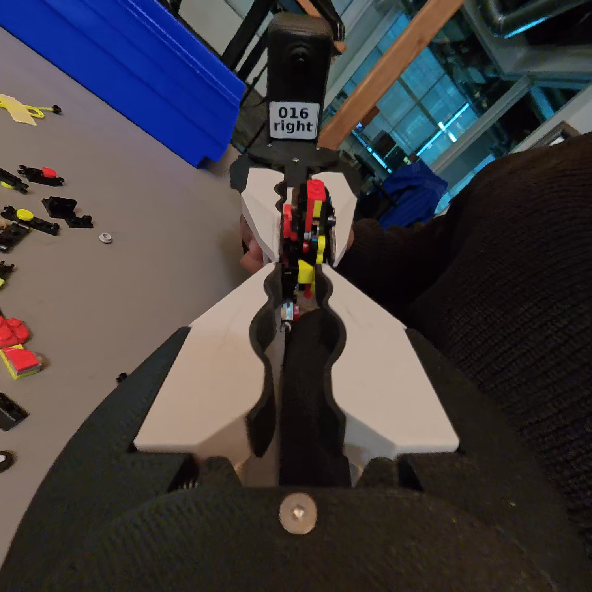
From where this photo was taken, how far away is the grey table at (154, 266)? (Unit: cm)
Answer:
Around 26.6 centimeters.
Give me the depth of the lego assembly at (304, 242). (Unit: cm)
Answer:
Roughly 14.9 centimeters.
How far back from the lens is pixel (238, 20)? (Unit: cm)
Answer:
I'd say 492.4 centimeters.
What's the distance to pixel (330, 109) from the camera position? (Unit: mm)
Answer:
It's 4783 millimeters away.
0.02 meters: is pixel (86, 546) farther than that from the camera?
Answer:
Yes
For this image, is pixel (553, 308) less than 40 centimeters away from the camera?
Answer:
Yes
